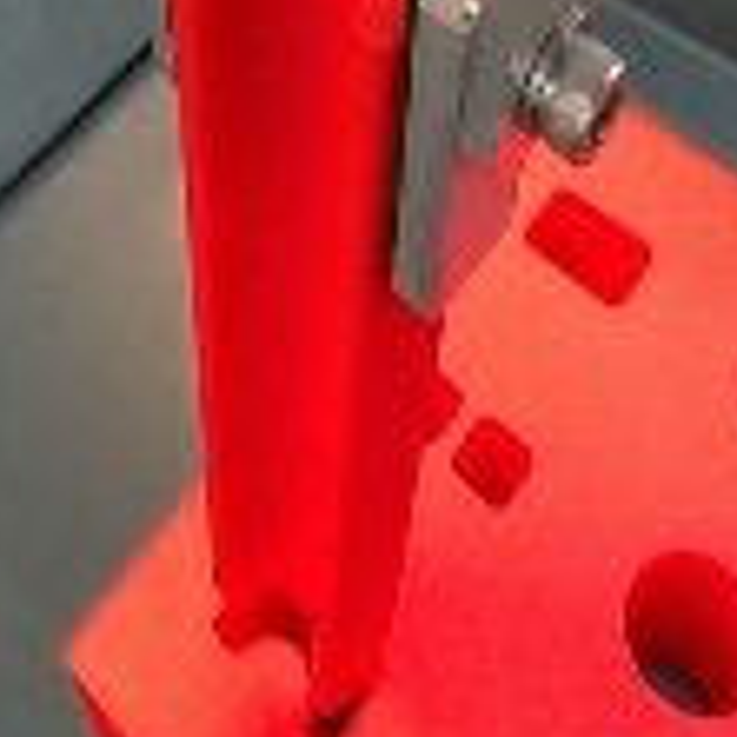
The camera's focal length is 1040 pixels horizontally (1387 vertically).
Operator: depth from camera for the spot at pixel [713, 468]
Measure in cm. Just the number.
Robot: 29.1
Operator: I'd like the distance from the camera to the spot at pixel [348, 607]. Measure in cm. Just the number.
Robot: 20.3
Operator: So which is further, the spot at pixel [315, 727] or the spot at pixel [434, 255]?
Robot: spot at pixel [315, 727]
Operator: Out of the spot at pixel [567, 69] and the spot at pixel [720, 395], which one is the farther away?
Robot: spot at pixel [720, 395]
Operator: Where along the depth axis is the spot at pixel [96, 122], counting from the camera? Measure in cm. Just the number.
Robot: 42.5
